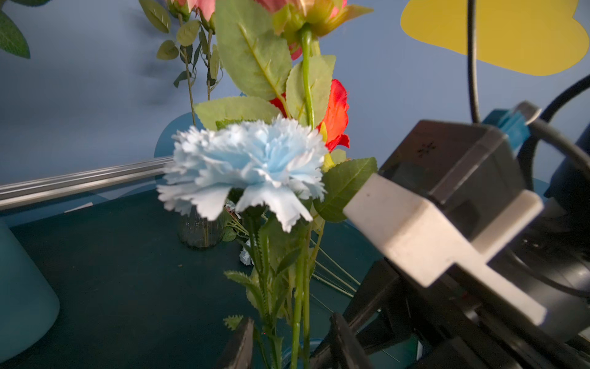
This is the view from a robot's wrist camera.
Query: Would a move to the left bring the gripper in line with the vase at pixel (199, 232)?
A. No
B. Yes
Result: B. Yes
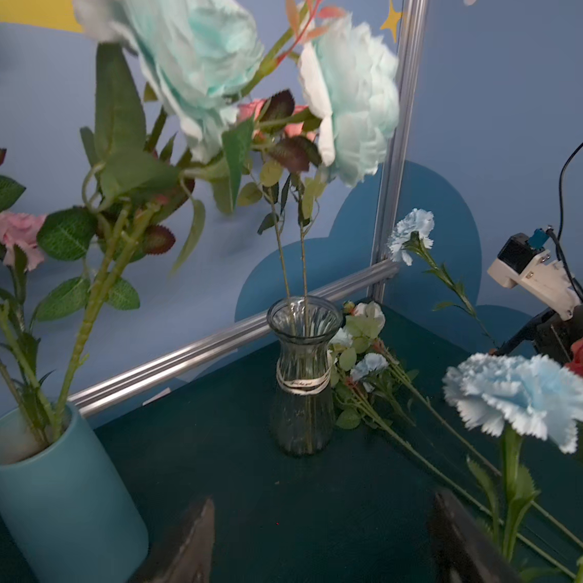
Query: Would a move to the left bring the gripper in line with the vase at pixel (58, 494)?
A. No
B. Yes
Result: B. Yes
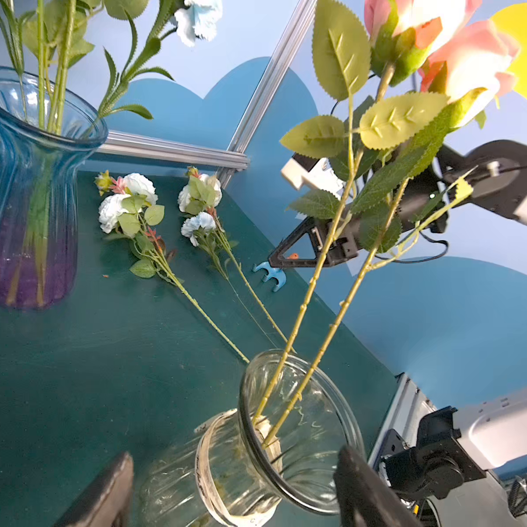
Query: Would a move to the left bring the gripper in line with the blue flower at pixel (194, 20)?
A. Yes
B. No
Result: A. Yes
